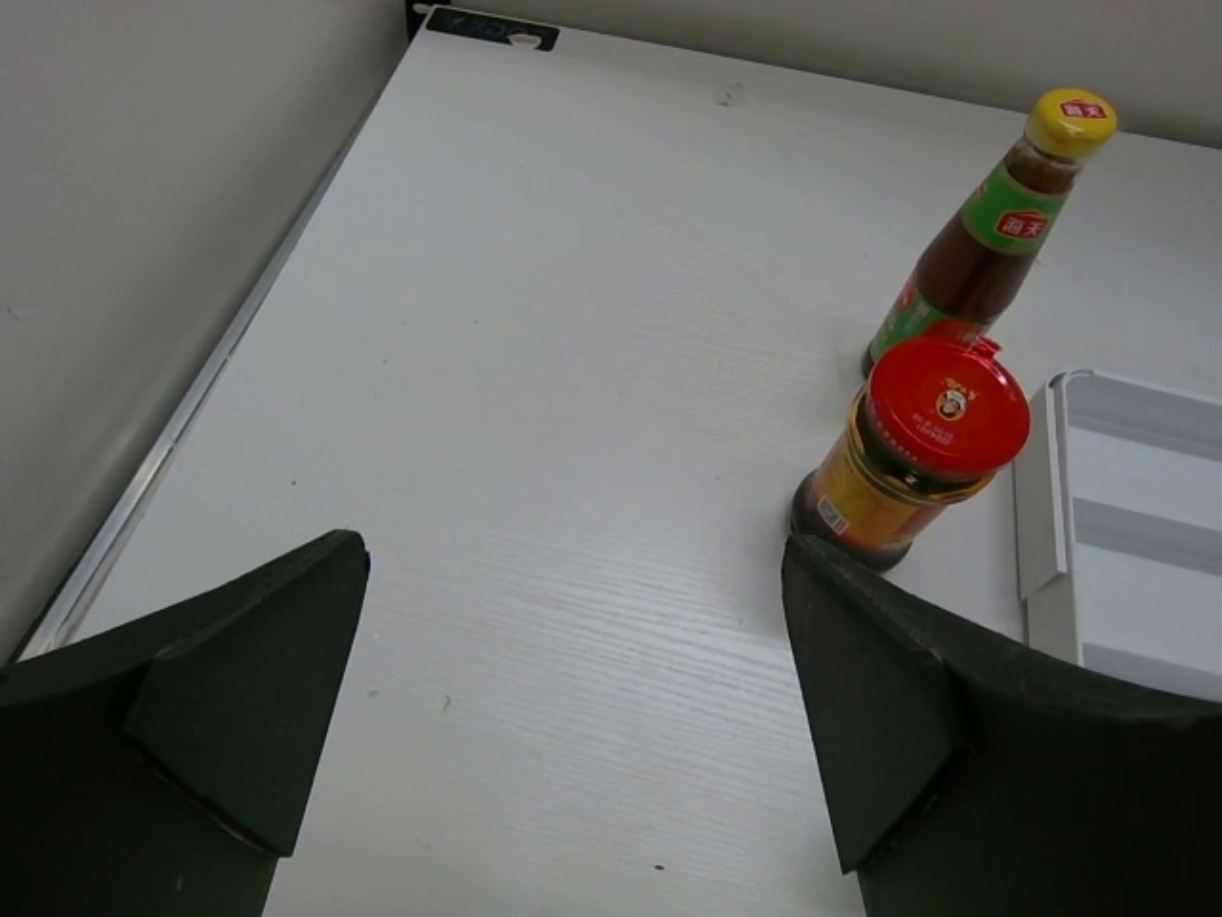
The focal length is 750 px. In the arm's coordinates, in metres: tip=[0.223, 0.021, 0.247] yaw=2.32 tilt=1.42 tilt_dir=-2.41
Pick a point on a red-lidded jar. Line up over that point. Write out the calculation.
Red-lidded jar: pixel (915, 449)
Spot straight below the gripper: (545, 755)
Error right in the image ~ 0.139 m
Error up in the image ~ 0.093 m
Image right, in the arm's axes = (cos(yaw), sin(yaw)) = (cos(2.32), sin(2.32)) = (-0.681, 0.732)
Image up, in the arm's axes = (-sin(yaw), cos(yaw)) = (-0.732, -0.681)
Move = error right * image right + error up * image up = 0.139 * (-0.681, 0.732) + 0.093 * (-0.732, -0.681) = (-0.163, 0.038) m
New position = tip + move = (0.223, 0.021) + (-0.163, 0.038) = (0.060, 0.059) m
Length of the move = sqrt((-0.163)**2 + 0.038**2) = 0.167 m
Already lined up (within 0.02 m)? 0.167 >= 0.02, so no
